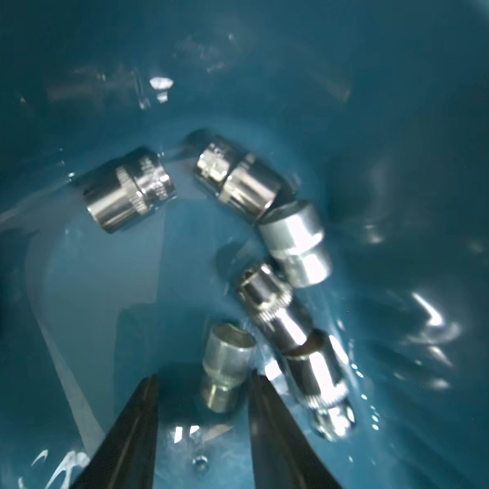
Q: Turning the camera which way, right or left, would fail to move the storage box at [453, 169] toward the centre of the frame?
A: left
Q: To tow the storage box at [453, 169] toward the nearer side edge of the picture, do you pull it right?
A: yes
